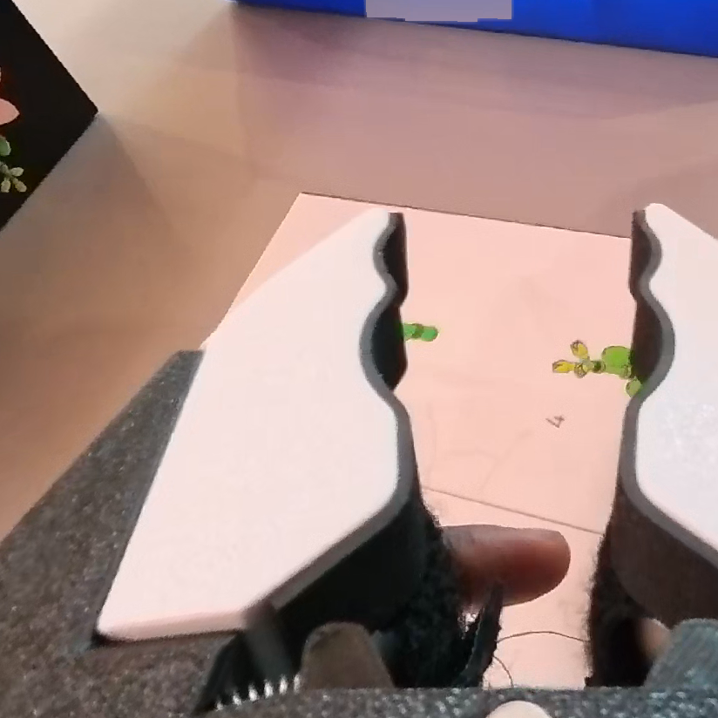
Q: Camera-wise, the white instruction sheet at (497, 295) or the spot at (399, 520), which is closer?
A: the spot at (399, 520)
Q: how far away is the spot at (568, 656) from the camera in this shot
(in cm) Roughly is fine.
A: roughly 17 cm
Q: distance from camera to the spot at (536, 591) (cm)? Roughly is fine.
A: roughly 18 cm
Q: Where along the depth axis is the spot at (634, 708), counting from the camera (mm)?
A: roughly 53 mm
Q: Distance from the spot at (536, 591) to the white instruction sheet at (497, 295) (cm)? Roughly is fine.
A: roughly 9 cm
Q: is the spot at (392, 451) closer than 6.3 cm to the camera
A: no
